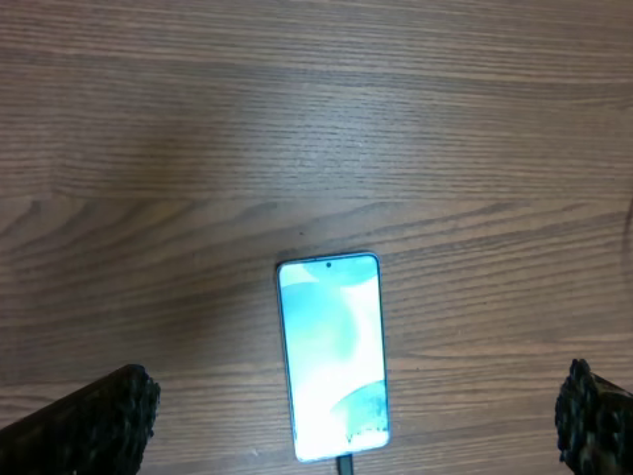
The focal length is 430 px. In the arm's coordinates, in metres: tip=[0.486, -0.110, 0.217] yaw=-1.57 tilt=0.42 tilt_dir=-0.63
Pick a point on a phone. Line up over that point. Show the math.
Phone: at (330, 294)
Spot straight below the gripper: (282, 248)
Error right in the picture ≈ 0.033 m
Error up in the picture ≈ -0.033 m
Picture right, in the arm's axes = (cos(yaw), sin(yaw)) = (cos(-1.57), sin(-1.57)) = (0.001, -1.000)
Picture up, in the arm's axes = (-sin(yaw), cos(yaw)) = (1.000, 0.001)
Move = error right × picture right + error up × picture up = 0.033 × (0.001, -1.000) + (-0.033) × (1.000, 0.001) = (-0.033, -0.033) m
Target = tip + move = (0.486, -0.110) + (-0.033, -0.033) = (0.453, -0.143) m
Length of the move = √((-0.033)² + (-0.033)²) = 0.047 m
Lined up already (within 0.02 m)? 0.047 ≥ 0.02, so no
